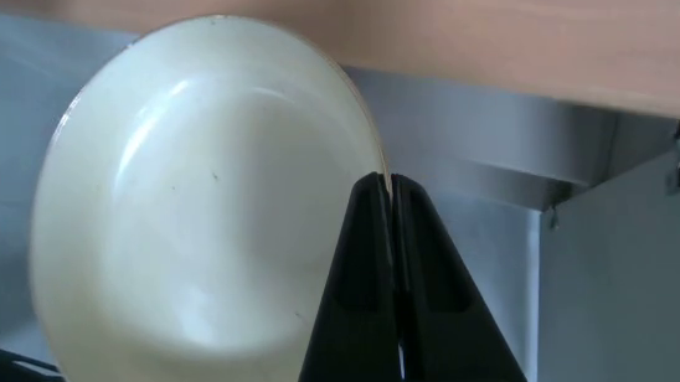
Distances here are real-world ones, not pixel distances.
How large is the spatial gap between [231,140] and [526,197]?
27.57 inches

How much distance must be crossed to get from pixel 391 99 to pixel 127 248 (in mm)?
457

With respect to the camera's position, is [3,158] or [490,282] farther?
[490,282]

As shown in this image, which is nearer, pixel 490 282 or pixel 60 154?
pixel 60 154

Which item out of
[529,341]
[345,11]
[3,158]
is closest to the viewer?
[345,11]

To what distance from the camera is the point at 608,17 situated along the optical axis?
0.644 feet

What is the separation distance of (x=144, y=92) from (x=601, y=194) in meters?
0.484

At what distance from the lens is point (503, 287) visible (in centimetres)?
88.9

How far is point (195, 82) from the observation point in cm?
16.7

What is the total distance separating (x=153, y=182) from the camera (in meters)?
0.177

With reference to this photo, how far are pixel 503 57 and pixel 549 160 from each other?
0.352 m

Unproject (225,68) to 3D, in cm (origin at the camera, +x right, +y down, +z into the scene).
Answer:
(-4.5, -4.8, 16.2)

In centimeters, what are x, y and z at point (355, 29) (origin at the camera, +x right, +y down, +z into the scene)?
(0.9, -9.0, 22.6)

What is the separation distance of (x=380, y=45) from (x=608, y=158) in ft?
1.355

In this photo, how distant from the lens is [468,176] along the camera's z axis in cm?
78.1

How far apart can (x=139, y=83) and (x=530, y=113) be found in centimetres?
48.6

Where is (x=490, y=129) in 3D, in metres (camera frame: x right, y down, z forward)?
(0.200, -0.081, 0.527)

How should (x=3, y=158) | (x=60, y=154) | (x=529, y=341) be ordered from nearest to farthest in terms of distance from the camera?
1. (x=60, y=154)
2. (x=3, y=158)
3. (x=529, y=341)

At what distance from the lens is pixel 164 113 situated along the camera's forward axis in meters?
0.172

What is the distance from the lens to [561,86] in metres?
0.194

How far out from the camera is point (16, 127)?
0.551 meters

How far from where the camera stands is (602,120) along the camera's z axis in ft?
1.631

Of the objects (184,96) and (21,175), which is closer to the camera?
(184,96)
